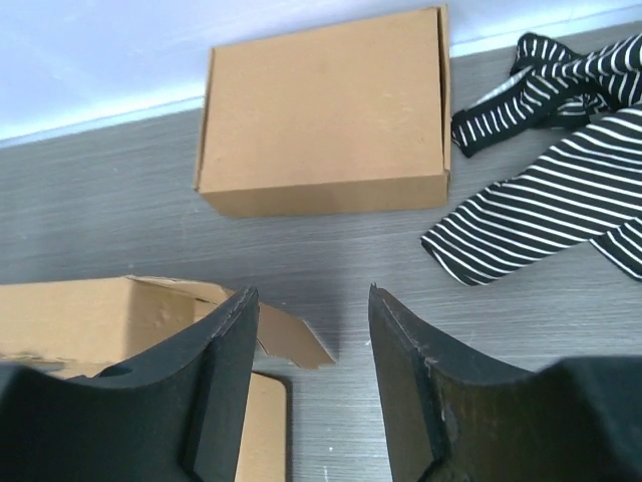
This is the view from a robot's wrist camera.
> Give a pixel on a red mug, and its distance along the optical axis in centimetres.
This photo doesn't show any red mug.
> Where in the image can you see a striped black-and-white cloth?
column 562, row 211
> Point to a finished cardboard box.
column 321, row 100
